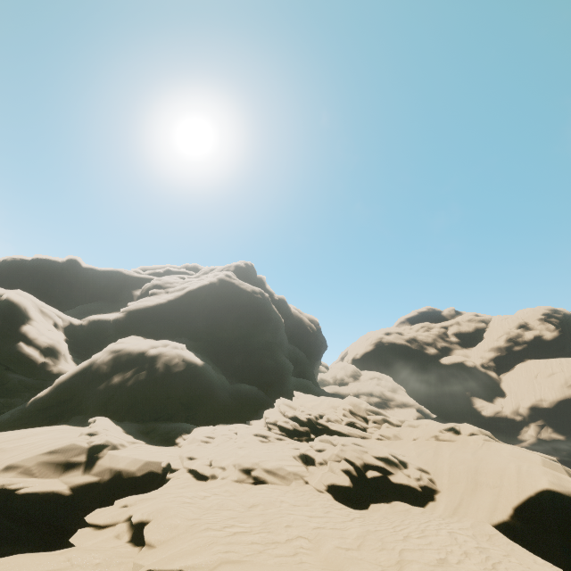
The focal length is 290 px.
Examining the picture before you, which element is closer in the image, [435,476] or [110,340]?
[435,476]

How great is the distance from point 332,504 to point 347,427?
8.55 metres

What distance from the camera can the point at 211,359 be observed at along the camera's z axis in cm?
3412

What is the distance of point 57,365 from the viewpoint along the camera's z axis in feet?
78.2

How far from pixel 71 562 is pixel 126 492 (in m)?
9.97

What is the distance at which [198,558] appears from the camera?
470cm

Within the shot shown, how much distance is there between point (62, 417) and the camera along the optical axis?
20.0 meters

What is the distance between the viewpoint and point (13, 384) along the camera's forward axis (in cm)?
2302

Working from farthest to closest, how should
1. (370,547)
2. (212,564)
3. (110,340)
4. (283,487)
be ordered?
(110,340), (283,487), (370,547), (212,564)

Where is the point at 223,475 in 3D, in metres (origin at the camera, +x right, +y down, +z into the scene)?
(-2.43, 7.43, 11.20)

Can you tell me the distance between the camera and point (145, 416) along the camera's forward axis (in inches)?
834

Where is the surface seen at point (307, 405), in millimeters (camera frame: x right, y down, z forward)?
(1682, 9234, 21969)

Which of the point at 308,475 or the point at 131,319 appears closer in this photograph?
the point at 308,475

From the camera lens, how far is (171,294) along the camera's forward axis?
39.5m

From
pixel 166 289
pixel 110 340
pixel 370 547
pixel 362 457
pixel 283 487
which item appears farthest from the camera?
pixel 166 289

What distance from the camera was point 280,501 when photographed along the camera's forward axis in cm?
938

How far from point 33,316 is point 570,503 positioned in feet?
111

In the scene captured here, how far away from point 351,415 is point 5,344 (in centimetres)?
2587

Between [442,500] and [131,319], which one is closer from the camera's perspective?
[442,500]

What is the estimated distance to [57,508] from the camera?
1216cm

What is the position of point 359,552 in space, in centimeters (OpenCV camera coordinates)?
(147, 533, 569)

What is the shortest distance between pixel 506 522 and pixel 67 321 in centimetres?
3859

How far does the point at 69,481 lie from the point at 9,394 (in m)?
15.6
